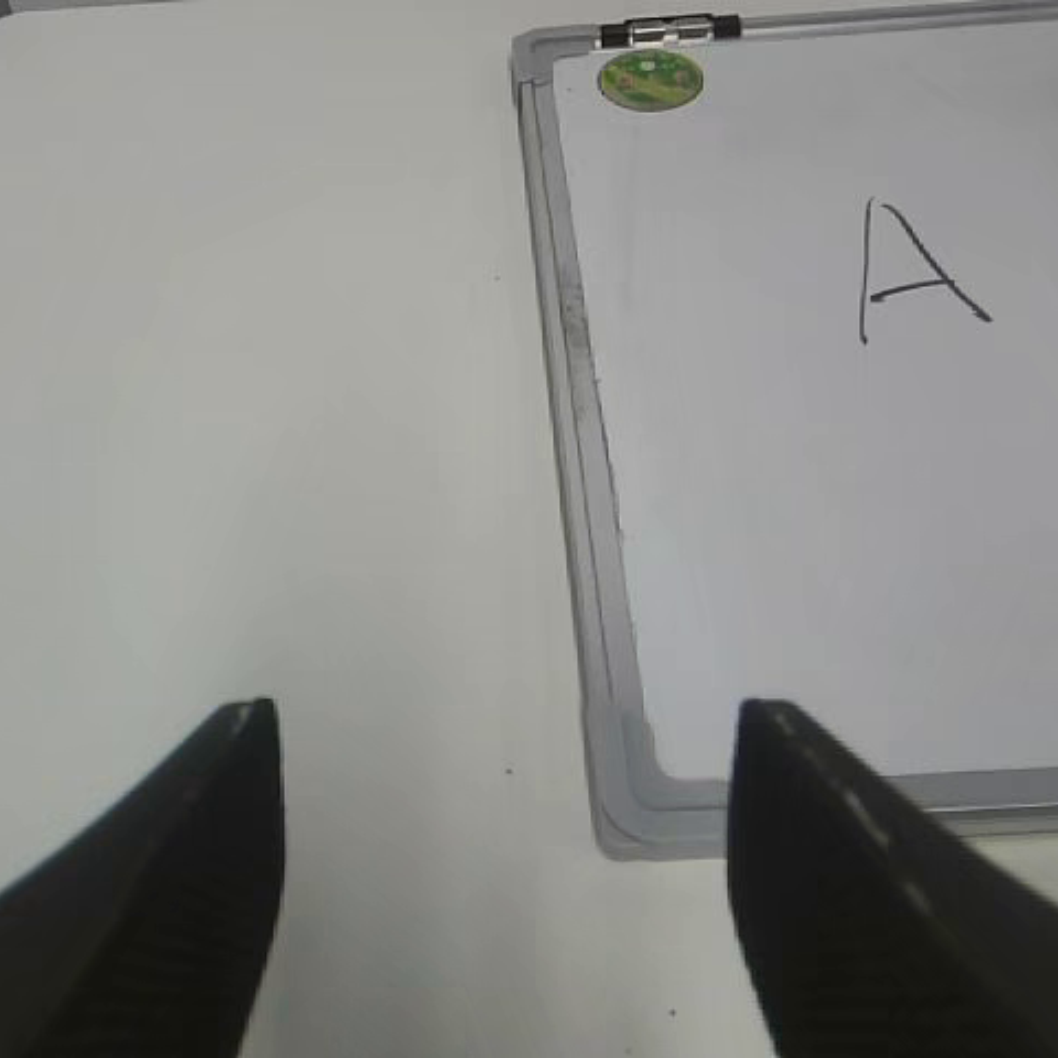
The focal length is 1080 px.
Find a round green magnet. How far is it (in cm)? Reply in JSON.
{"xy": [653, 78], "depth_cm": 57.5}
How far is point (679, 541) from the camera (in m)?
0.398
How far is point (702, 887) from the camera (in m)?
0.327
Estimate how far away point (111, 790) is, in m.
0.359
